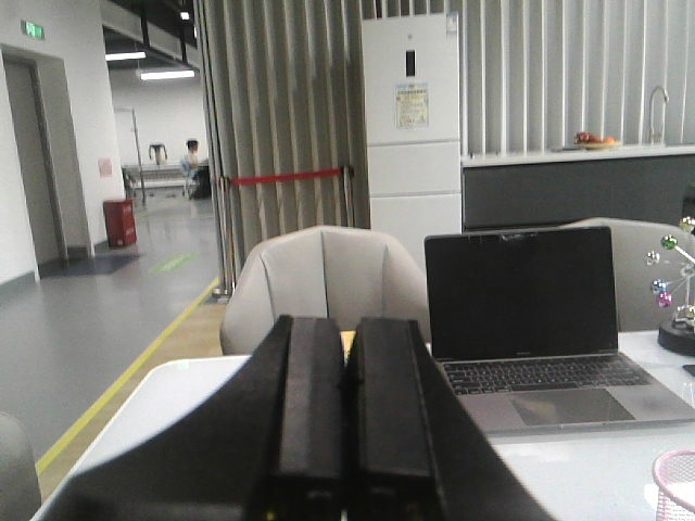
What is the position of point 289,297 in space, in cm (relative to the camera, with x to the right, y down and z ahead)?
(-13.5, 14.0, 121.1)

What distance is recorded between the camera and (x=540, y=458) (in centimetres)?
61.7

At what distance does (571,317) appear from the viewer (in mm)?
862

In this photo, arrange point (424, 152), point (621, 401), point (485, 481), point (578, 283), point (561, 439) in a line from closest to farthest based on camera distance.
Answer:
point (485, 481) → point (561, 439) → point (621, 401) → point (578, 283) → point (424, 152)

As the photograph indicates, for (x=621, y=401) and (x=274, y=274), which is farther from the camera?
(x=274, y=274)

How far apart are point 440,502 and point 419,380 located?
0.027 metres

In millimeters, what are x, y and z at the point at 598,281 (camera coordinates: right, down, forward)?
(402, 73, 861)

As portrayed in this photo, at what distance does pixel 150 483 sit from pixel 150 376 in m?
0.913

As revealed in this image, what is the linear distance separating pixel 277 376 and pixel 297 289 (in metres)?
1.139

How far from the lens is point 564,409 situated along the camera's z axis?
69.9cm

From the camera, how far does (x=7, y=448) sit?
2.403 feet

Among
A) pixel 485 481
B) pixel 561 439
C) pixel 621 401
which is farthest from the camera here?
pixel 621 401

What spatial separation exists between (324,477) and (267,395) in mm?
18

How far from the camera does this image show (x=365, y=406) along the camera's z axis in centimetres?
8.4

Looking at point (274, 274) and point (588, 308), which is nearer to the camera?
point (588, 308)

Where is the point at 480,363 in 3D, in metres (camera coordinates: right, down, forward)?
(0.209, 0.201, 0.846)

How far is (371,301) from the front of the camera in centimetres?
121.8

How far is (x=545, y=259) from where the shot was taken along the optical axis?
33.88 inches

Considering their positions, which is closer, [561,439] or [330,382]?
[330,382]

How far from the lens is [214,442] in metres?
0.072

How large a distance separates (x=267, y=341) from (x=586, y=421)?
67.7cm

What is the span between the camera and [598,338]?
0.863 meters
